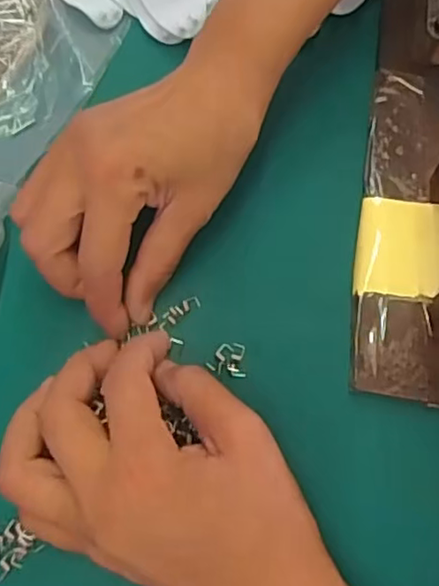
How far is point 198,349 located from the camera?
301 mm

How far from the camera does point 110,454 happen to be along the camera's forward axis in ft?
0.771

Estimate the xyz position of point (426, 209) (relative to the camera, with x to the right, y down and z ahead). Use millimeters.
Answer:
(105, -42, 301)

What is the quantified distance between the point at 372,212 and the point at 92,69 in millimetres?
179

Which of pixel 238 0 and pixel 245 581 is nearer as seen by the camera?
pixel 245 581

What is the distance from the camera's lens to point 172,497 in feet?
0.736

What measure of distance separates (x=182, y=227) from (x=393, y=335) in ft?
0.369

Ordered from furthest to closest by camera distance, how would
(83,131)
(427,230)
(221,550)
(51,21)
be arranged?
(51,21), (427,230), (83,131), (221,550)

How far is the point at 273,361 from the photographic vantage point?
0.299 m

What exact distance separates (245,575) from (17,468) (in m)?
0.098

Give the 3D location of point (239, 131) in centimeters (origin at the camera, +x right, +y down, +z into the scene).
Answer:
(1.0, -7.5, 27.2)

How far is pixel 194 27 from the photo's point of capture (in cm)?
32.9

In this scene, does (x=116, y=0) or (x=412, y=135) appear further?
(x=116, y=0)

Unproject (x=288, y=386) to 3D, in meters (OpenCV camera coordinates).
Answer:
(0.034, 0.044, 0.296)

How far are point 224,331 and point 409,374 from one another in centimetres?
9.0

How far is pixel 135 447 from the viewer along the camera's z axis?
0.234 metres

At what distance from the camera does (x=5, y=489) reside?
248mm

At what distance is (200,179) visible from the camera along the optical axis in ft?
0.884

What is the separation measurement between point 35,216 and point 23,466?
103 millimetres

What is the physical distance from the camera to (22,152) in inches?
13.00

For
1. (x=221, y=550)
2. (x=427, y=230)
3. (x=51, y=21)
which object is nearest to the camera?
(x=221, y=550)

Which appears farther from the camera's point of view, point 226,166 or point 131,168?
point 226,166

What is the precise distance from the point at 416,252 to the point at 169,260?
122 mm
